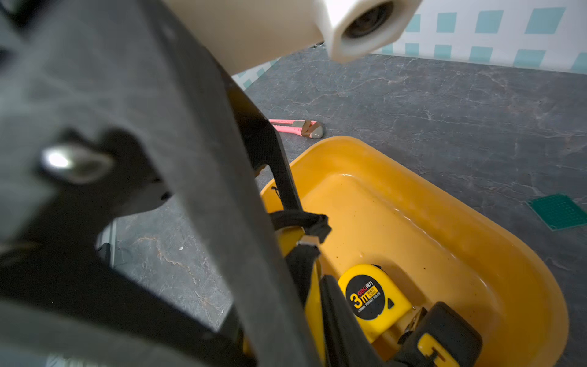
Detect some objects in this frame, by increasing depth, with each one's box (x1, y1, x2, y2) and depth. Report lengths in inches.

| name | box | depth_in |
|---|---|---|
| yellow tape measure | [338, 264, 412, 343] | 7.5 |
| yellow plastic tray | [291, 137, 568, 367] | 8.6 |
| pink pliers | [269, 119, 324, 139] | 15.3 |

